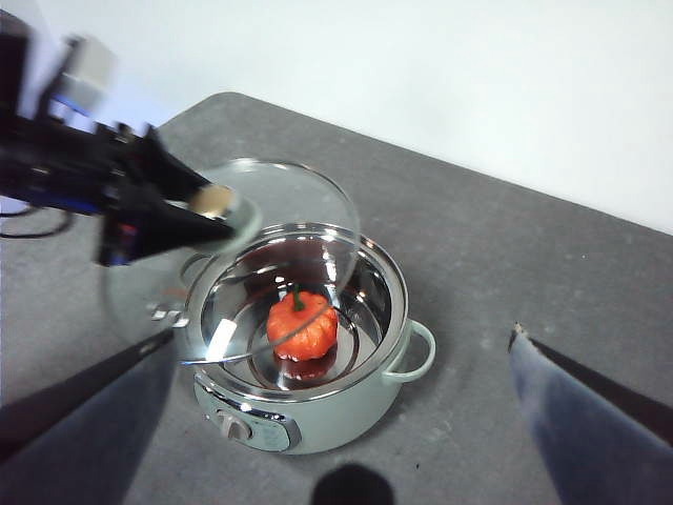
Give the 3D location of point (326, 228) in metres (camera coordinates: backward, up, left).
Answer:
(-0.566, 0.026, 0.022)

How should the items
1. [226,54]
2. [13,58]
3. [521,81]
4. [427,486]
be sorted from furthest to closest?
1. [226,54]
2. [521,81]
3. [427,486]
4. [13,58]

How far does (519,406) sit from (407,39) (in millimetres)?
597

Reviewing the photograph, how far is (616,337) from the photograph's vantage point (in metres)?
0.62

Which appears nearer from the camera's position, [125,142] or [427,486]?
[125,142]

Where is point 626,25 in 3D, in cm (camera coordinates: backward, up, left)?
(-61.2, 29.1, -36.3)

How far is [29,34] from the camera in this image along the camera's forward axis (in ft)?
0.98

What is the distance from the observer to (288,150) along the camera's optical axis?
3.095 ft

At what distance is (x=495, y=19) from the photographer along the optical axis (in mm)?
698

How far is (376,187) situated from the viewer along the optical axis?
854 millimetres

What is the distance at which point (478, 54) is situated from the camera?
74.6cm

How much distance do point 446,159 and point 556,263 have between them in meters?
0.30

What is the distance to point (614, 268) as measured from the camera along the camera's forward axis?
70.4 cm

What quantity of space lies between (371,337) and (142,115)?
44.09 inches

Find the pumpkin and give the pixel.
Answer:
[301,324]

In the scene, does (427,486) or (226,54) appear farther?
(226,54)

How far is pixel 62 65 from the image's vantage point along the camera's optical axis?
340 millimetres

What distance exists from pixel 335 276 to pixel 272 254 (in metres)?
0.08
